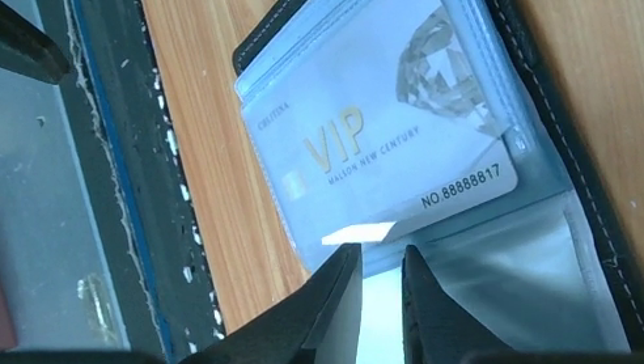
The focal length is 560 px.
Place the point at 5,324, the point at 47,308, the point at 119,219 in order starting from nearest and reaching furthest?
the point at 119,219 → the point at 47,308 → the point at 5,324

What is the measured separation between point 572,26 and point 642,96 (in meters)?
0.020

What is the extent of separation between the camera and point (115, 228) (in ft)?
1.082

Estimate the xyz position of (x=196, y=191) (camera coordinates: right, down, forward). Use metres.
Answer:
(-0.053, 0.004, 0.254)

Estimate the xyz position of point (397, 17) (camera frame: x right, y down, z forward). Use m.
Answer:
(0.018, -0.038, 0.130)

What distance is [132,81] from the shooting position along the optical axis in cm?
27.9

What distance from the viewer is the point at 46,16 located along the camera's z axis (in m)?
0.341

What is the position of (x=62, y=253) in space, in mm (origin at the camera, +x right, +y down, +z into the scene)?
(-182, 51, 426)

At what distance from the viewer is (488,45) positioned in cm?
11.3

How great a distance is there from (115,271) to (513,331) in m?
0.273

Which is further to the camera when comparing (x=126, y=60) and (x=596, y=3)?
(x=126, y=60)

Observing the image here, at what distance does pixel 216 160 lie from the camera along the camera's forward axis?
23.4 centimetres

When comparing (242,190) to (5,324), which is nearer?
(242,190)

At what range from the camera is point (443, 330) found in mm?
86

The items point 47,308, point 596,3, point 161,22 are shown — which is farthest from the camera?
point 47,308

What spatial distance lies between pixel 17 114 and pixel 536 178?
41.6cm

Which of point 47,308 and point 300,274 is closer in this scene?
point 300,274

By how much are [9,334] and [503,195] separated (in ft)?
2.077

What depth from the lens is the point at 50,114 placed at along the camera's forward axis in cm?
37.7

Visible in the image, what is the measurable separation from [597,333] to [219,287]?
17.7 cm

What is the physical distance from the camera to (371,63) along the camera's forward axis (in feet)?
0.459

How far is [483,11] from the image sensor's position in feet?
0.372

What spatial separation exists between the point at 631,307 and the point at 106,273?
31.7 centimetres
